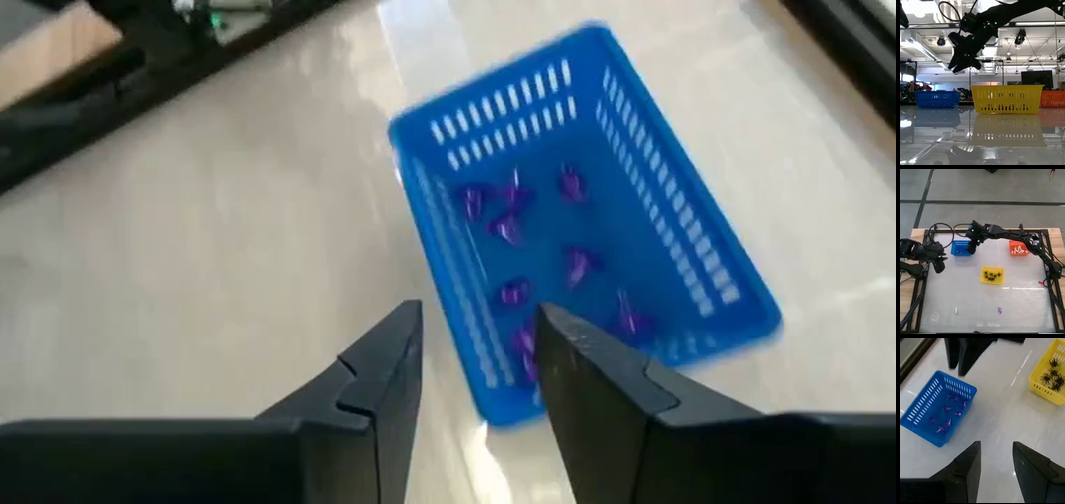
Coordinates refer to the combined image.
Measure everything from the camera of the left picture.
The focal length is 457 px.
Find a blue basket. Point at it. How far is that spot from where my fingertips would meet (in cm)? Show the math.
Where the fingertips would meet: pixel (490, 326), depth ≈ 10.9 cm
Blue basket: pixel (588, 210), depth ≈ 24.1 cm
Ahead = object depth - fingertip depth = 24.1 - 10.9 = 13.2 cm
Right of the fingertips ≈ 6.5 cm
Down from the fingertips ≈ -3.9 cm
Total distance = √(ahead² + right² + down²) = √(13.2² + 6.5² + (-3.9)²) = 15.2 cm
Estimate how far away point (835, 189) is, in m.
0.213
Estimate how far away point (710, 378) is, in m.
0.206
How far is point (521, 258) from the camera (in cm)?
24.5
